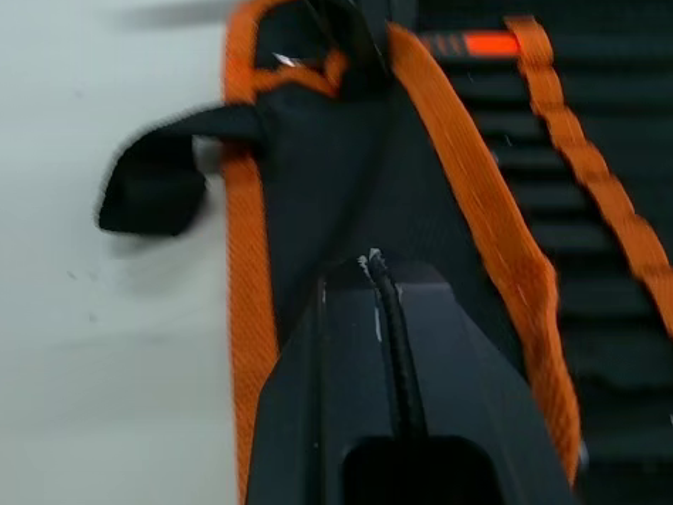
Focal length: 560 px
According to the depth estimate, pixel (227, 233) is 13 centimetres from the camera.
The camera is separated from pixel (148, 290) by 12 centimetres.
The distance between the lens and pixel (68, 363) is 11 centimetres.
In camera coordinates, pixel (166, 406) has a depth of 11 centimetres.
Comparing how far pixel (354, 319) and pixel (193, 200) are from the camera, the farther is pixel (193, 200).
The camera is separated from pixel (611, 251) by 13 centimetres.
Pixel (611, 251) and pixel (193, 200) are 10 centimetres apart.
